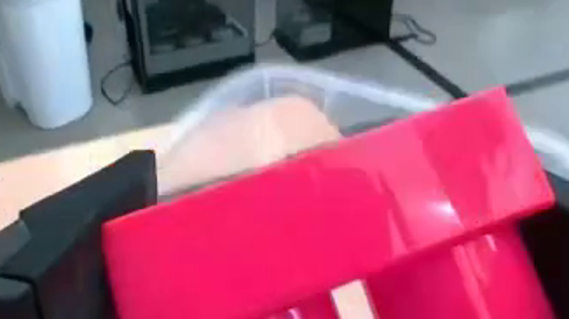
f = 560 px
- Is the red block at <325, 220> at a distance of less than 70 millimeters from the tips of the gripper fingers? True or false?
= true
